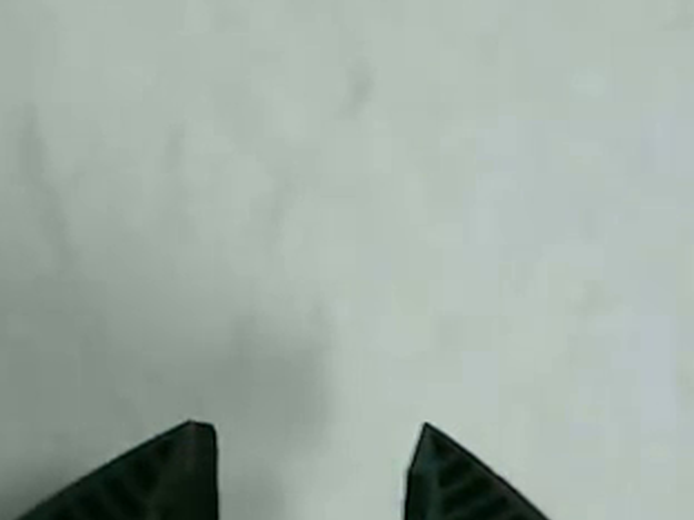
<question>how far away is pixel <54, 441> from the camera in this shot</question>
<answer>Close to 135 mm.</answer>
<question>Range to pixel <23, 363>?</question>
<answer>It's 135 mm away.</answer>
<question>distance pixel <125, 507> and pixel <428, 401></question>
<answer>I get 54 mm.</answer>
